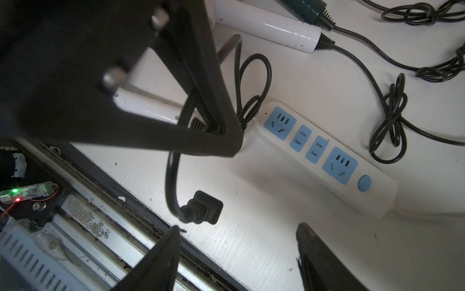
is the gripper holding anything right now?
No, the fingers at the bottom edge look open with nothing between them.
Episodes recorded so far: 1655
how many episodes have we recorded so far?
1655 episodes recorded so far.
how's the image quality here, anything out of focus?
It's a bit soft and dim, with the dark part closest to the camera at upper left blurred.
distance left right from fingers to the white power strip at column 327, row 156?
11.8 centimeters right
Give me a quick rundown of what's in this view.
A white power strip with blue sockets lies on a white surface, with black cables and white-and-dark cylindrical tools around it. A dark arm-like part cuts across the upper left, and a black plug hangs on a cable near the middle. Metal rails and some electronics with small red and green lights sit at the lower left.
